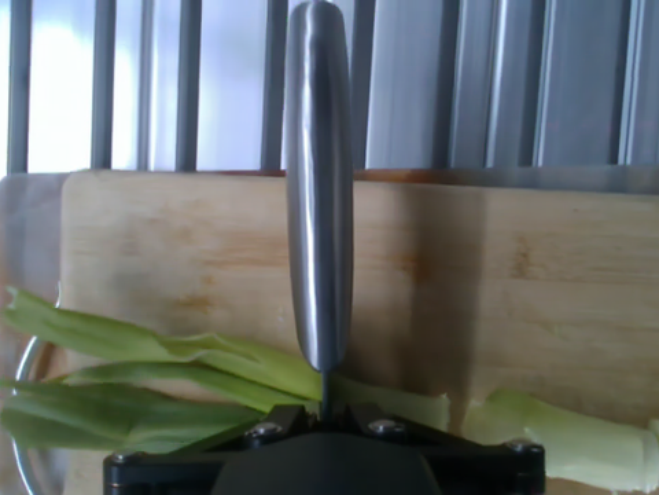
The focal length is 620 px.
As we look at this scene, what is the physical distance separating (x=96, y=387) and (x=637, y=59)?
277mm

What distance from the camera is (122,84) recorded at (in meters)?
0.29

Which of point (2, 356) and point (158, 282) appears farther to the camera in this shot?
point (2, 356)

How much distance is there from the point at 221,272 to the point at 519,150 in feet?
0.49

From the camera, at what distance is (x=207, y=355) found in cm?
25.5

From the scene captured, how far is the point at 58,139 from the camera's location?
29.6 cm

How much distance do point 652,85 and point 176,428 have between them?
0.26m

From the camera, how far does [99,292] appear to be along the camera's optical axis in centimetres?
28.0

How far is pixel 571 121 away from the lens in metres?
0.28

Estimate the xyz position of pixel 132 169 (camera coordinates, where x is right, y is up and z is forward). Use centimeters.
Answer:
(-9.3, 3.7, 29.5)

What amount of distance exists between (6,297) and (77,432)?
0.09 meters

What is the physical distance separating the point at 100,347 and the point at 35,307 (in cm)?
3.4

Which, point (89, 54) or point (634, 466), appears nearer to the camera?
point (634, 466)

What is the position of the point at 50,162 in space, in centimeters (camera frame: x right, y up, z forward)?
(-13.2, 4.0, 29.7)

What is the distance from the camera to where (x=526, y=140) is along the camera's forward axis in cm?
28.7

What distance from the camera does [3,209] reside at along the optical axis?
0.977 feet

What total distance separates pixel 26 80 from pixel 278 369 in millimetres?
181

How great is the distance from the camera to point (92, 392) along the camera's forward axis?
25.4 cm

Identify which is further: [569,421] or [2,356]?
[2,356]

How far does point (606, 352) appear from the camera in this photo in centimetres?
27.4

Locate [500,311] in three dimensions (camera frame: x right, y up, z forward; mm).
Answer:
(76, -28, 274)
